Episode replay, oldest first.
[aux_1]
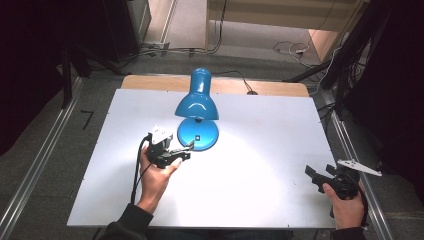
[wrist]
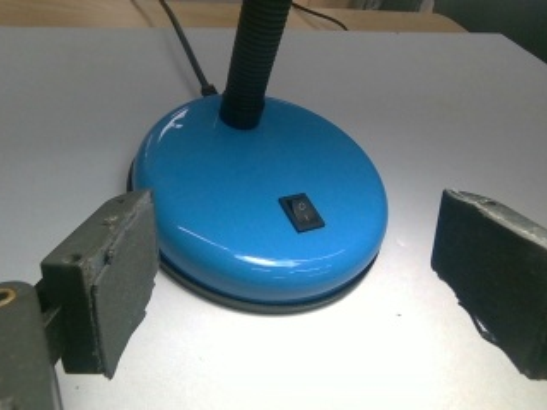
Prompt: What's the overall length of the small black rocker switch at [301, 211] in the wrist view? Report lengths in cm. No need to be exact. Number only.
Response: 2

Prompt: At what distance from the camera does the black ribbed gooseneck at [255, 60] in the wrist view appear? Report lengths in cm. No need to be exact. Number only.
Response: 18

